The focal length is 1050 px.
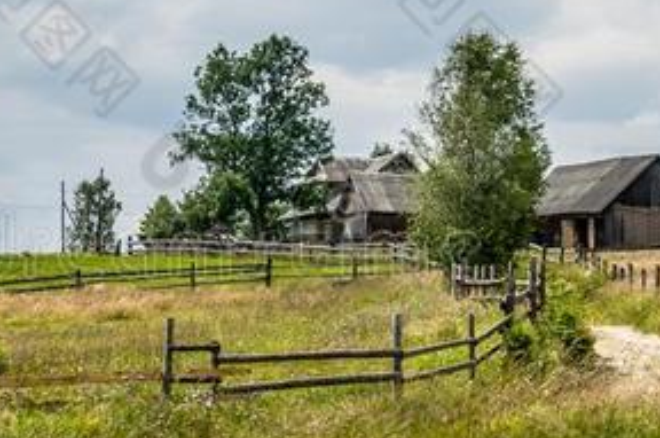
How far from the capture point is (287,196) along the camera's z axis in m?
69.8

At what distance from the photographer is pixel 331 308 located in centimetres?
3145

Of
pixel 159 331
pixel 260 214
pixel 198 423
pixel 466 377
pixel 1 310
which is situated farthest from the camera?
pixel 260 214

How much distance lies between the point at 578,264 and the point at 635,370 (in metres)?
25.8

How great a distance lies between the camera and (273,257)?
58.3m

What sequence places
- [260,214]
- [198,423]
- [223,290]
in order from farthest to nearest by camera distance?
[260,214]
[223,290]
[198,423]

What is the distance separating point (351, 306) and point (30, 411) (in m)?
18.5

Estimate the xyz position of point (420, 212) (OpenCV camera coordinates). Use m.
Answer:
(3.76, -0.29, 44.72)

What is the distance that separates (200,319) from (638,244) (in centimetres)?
3729

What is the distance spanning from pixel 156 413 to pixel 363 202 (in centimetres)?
5773

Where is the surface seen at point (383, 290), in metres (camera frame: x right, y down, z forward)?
(1.79, 2.41, 35.90)

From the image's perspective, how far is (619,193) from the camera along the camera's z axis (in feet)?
194

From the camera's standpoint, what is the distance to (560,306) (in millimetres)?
20340

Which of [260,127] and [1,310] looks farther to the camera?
[260,127]

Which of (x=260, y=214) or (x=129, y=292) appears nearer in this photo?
(x=129, y=292)

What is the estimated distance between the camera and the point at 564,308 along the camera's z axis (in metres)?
20.0

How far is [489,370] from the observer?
18541 millimetres

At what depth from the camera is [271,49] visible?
70750mm

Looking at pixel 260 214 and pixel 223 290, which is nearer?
pixel 223 290

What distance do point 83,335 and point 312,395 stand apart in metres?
11.4

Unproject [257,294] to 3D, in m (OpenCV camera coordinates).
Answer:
(-2.51, 2.61, 36.24)

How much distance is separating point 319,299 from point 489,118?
14959mm

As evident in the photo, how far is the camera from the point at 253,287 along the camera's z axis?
3963 cm
